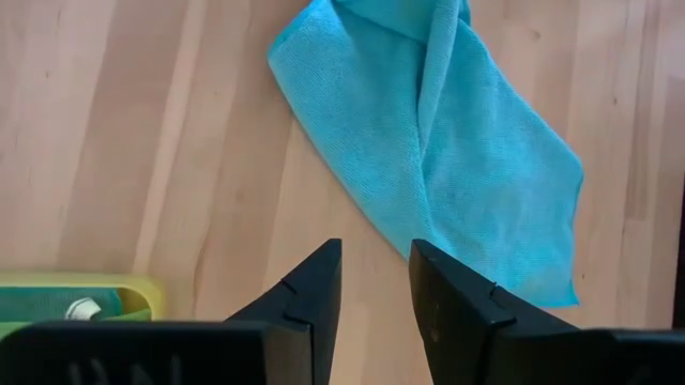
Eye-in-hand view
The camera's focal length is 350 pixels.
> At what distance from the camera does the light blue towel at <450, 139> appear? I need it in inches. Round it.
Its depth is about 13 inches.
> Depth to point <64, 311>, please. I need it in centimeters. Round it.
Roughly 22 centimeters.
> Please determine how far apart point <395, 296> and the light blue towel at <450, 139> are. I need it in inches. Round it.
Best guess: 6 inches.
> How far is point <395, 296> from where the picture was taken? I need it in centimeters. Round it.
Roughly 31 centimeters from the viewpoint.
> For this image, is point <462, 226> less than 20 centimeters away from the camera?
No.
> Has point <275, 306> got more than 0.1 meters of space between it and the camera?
No.
